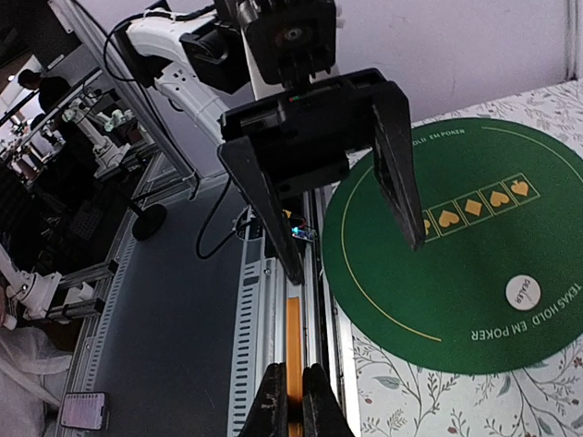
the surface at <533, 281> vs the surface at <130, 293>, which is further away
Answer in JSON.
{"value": "surface at <130, 293>"}
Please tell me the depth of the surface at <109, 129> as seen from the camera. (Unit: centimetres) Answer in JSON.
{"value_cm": 107.7}
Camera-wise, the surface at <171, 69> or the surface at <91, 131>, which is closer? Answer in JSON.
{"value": "surface at <171, 69>"}
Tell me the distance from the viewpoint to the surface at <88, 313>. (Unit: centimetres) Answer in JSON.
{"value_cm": 61.8}
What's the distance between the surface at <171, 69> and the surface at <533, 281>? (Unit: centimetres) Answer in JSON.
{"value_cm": 58.4}
